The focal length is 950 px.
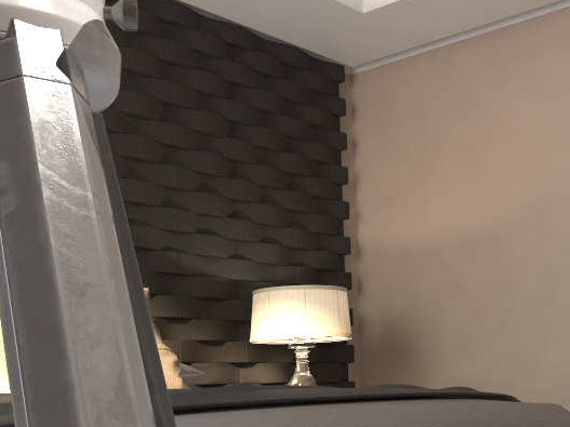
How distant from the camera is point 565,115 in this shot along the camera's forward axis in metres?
4.59

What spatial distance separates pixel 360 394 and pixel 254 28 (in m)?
3.08

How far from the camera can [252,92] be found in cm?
495

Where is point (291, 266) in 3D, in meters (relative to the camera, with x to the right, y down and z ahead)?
(0.04, 0.27, 4.94)

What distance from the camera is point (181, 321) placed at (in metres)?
4.41

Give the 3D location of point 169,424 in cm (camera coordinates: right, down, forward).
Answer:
(-6, 10, 47)

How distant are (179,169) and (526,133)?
1.73 m

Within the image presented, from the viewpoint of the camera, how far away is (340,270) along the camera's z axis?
524 centimetres

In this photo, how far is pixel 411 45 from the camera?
520 centimetres

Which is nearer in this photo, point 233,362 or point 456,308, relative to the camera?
point 233,362

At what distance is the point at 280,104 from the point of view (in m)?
5.08

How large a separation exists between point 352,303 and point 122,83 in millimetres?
1822

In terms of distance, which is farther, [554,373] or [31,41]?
[554,373]

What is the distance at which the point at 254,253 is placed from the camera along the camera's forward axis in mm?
4787

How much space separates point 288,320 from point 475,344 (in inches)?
46.2

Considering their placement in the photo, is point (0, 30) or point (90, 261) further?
point (0, 30)

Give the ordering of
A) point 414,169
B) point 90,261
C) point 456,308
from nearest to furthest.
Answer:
1. point 90,261
2. point 456,308
3. point 414,169

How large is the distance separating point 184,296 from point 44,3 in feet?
13.3

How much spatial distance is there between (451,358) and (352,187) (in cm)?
120

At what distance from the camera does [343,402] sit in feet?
7.26

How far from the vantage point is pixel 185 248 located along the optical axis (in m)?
4.49

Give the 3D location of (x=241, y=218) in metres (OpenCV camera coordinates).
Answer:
(-0.21, 0.03, 4.78)

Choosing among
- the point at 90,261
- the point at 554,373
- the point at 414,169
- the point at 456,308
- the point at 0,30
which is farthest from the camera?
the point at 414,169
